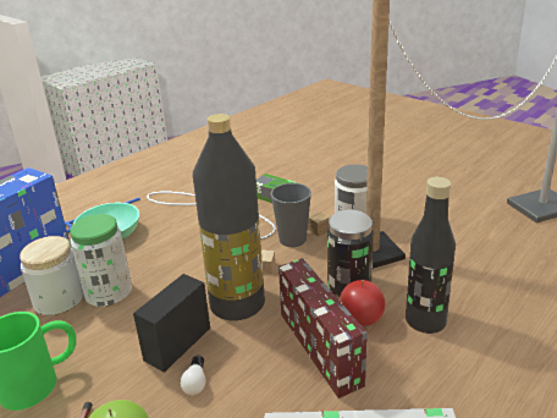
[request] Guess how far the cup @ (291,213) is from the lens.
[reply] approx. 929 mm
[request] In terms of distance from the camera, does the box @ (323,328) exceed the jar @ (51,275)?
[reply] no
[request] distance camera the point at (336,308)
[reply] approx. 697 mm
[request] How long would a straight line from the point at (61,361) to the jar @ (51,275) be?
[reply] approx. 135 mm
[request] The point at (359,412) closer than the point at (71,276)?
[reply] yes
